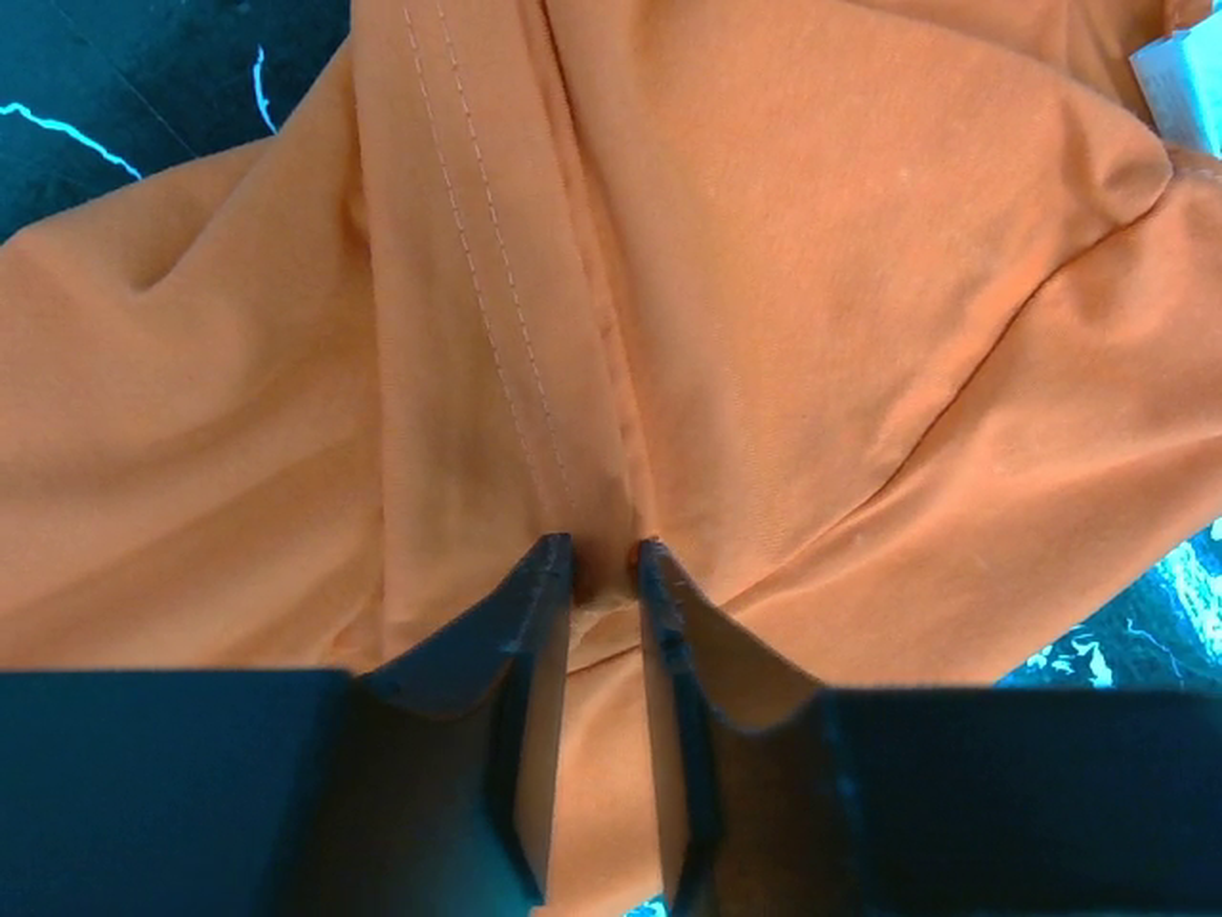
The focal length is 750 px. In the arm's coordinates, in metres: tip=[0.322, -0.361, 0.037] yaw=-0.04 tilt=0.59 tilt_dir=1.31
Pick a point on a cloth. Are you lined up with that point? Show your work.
Cloth: at (825, 295)
Spot straight below the gripper: (604, 562)
Offset right in the picture ≈ 0.045 m
Offset up in the picture ≈ 0.052 m
Picture right, in the arm's axes = (cos(yaw), sin(yaw)) = (cos(-0.04), sin(-0.04)) = (0.999, -0.040)
Picture up, in the arm's axes = (-sin(yaw), cos(yaw)) = (0.040, 0.999)
Move = offset right × picture right + offset up × picture up = 0.045 × (0.999, -0.040) + 0.052 × (0.040, 0.999) = (0.047, 0.050) m
New position = tip + move = (0.322, -0.361) + (0.047, 0.050) = (0.369, -0.311) m
Length of the move = √(0.047² + 0.050²) = 0.069 m
Lined up (within 0.02 m)? 0.069 ≥ 0.02, so no
